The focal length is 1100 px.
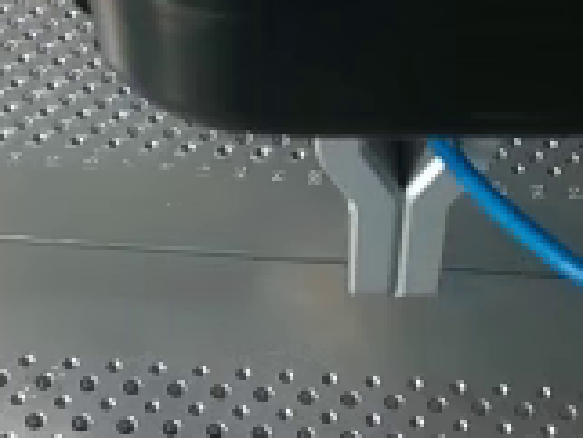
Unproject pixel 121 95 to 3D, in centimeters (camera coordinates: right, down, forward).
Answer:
(-9.6, -6.9, 62.0)

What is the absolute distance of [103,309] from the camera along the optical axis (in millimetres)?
527

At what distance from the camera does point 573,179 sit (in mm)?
594

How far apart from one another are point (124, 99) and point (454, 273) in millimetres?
210

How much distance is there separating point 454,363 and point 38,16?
327 millimetres

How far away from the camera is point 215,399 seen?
49.8cm

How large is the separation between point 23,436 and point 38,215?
12.5cm

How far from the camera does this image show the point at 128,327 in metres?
0.520

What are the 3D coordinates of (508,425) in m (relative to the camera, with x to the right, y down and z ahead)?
(0.099, 0.094, 0.498)

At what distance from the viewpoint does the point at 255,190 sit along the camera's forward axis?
57.9cm

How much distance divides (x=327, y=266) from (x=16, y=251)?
0.154m

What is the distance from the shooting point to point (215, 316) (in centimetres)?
52.7

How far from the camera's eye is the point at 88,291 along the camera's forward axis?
1.750 feet

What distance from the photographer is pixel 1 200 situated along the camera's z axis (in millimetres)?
566

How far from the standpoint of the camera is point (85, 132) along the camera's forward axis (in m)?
0.599

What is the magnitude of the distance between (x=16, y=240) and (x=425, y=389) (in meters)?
0.215

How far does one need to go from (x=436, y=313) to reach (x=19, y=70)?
0.275 m

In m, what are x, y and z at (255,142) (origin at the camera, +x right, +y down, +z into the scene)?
(-0.020, -0.042, 0.600)
